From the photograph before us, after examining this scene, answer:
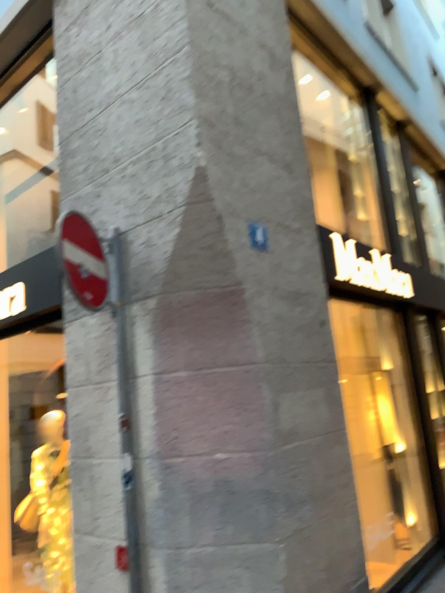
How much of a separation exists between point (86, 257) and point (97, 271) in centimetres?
12

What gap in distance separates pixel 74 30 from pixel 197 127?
5.28 ft

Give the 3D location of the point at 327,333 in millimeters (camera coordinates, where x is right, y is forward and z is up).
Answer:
(745, 3529, -307)

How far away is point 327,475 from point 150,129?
7.70 feet

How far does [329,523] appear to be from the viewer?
9.89 feet

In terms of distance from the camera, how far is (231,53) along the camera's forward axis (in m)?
3.26

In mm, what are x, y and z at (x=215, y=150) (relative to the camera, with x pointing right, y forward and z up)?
(-34, 2869, 803)

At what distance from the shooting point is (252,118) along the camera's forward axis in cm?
331

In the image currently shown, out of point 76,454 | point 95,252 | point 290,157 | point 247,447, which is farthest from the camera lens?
point 290,157

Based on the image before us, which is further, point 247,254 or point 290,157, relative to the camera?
point 290,157

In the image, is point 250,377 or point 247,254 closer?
point 250,377

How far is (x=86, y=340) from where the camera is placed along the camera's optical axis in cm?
315

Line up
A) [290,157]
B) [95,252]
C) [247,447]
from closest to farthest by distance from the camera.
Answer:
[247,447] → [95,252] → [290,157]

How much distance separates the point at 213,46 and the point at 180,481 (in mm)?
2553

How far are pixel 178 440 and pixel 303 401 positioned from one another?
2.83 ft

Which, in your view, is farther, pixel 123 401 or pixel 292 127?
pixel 292 127

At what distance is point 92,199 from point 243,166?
1000mm

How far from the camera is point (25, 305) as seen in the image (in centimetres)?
370

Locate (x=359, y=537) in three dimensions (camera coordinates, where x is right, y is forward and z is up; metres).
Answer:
(0.93, 3.36, -1.67)

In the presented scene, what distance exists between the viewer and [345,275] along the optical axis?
411cm

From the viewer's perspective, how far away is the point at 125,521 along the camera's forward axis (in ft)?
8.95

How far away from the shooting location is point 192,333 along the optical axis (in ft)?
9.01

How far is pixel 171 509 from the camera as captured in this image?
2.60 meters
